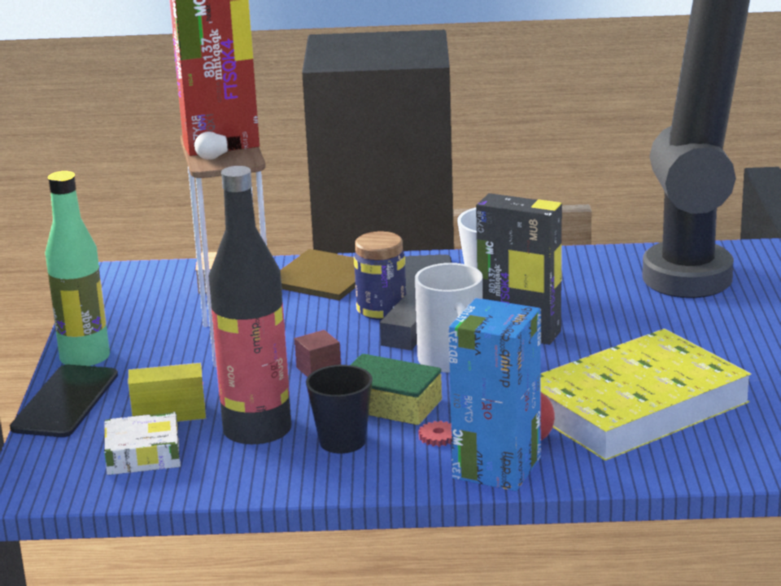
Quick one: depth of the jar at pixel 379,273? Roughly is fine. Answer: 203 cm.
Give the depth of the bottle at pixel 74,279 relative to the camera. Roughly is fine. Answer: The bottle at pixel 74,279 sits about 194 cm away.
What's the distance to the block at pixel 316,352 from the camera position? Roughly is fine. Answer: Approximately 192 cm.
how far away is the box at pixel 141,443 from the camera in this shot
Roughly is fine. Answer: Looks like 176 cm.
Who's farther from the camera here, point 678,401 or point 692,527? Answer: Point 692,527 is more distant.
